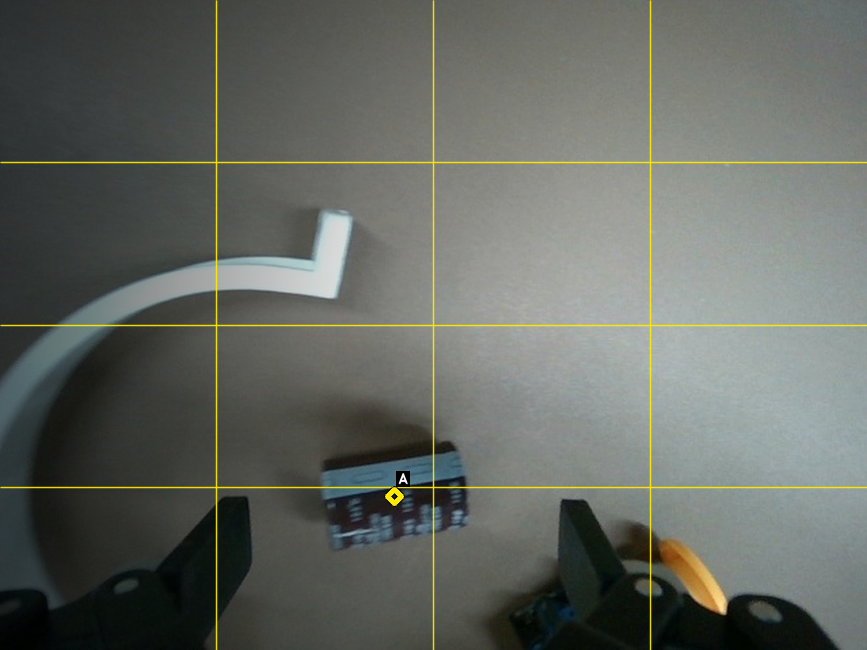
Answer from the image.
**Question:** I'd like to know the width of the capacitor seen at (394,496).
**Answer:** Approximately 1.2 inches.

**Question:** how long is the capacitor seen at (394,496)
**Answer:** About 1.8 inches, I think.

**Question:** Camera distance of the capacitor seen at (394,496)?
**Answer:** About 6.7 inches.

